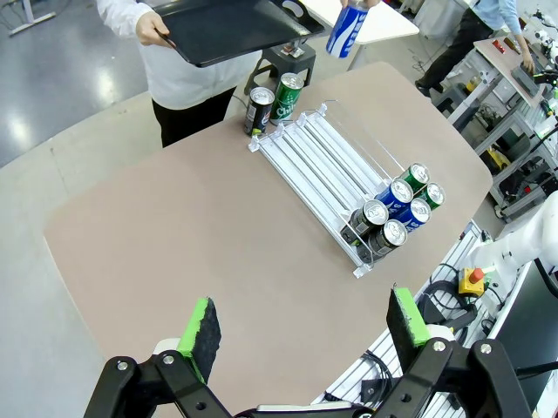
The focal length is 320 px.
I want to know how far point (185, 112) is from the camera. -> The depth is 0.909 meters.
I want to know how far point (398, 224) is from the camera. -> The depth is 0.568 meters.
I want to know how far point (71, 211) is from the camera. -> The depth is 0.544 meters.
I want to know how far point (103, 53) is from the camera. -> The depth is 1.886 meters.
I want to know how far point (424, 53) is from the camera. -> The depth is 3.128 meters.
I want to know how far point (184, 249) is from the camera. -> The depth is 0.575 meters.
